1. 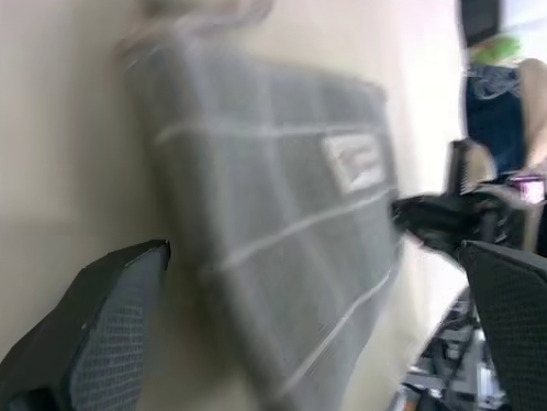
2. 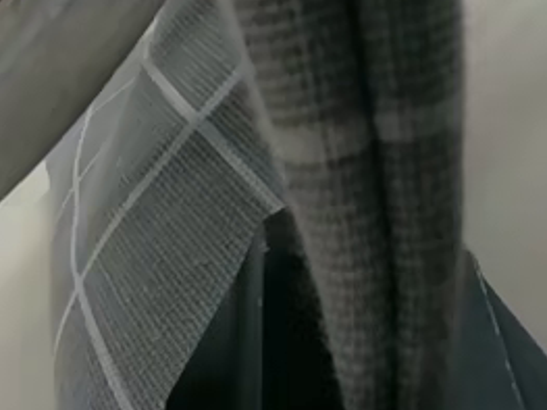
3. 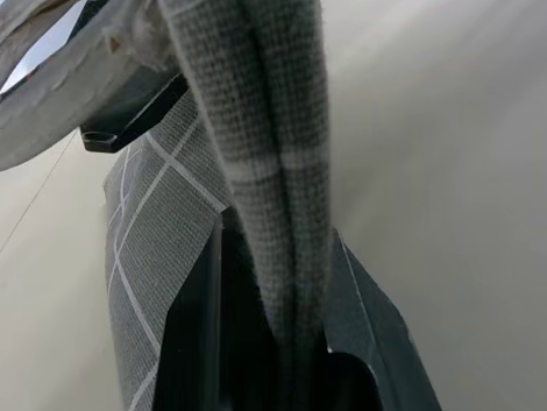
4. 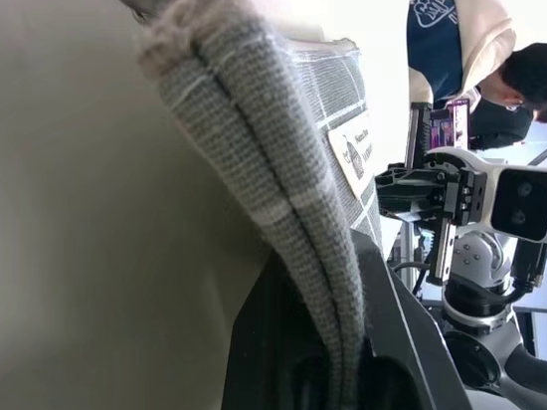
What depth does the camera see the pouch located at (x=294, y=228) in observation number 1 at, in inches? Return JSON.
{"value_in": 5.6}
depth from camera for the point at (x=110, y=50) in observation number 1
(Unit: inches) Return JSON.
{"value_in": 4.3}
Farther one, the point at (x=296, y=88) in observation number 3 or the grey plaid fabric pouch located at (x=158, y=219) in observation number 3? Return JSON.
{"value": "grey plaid fabric pouch located at (x=158, y=219) in observation number 3"}
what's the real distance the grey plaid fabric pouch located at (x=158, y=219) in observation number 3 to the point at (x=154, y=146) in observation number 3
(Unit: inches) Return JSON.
{"value_in": 0.9}
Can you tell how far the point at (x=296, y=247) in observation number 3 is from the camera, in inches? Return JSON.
{"value_in": 2.4}
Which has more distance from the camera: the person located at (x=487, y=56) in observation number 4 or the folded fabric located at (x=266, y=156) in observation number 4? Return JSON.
{"value": "person"}
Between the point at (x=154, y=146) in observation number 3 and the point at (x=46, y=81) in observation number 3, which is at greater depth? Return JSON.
{"value": "point at (x=154, y=146) in observation number 3"}
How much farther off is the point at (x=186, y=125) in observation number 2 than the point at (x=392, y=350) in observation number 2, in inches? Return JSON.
{"value_in": 2.7}
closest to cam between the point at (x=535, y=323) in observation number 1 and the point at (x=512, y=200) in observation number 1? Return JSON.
{"value": "point at (x=535, y=323) in observation number 1"}
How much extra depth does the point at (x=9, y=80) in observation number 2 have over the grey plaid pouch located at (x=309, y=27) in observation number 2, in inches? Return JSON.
{"value_in": 1.4}
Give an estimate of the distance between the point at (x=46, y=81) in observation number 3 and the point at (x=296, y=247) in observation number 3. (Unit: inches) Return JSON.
{"value_in": 1.8}
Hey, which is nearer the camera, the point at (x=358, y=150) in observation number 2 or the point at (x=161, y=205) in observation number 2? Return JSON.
{"value": "point at (x=358, y=150) in observation number 2"}
